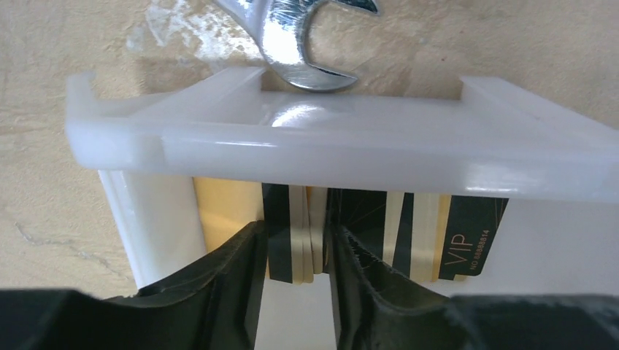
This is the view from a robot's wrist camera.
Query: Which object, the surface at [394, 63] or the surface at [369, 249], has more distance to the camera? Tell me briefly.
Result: My answer is the surface at [369, 249].
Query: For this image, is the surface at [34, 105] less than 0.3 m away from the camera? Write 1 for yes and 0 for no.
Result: 1
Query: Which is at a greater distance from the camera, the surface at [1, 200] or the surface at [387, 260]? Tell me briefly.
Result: That would be the surface at [1, 200].
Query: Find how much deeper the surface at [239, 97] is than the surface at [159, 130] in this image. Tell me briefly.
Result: Estimated 0.038 m.
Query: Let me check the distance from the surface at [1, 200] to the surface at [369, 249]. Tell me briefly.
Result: That's roughly 0.206 m.
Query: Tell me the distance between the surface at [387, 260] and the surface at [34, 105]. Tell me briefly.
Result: ~0.183 m
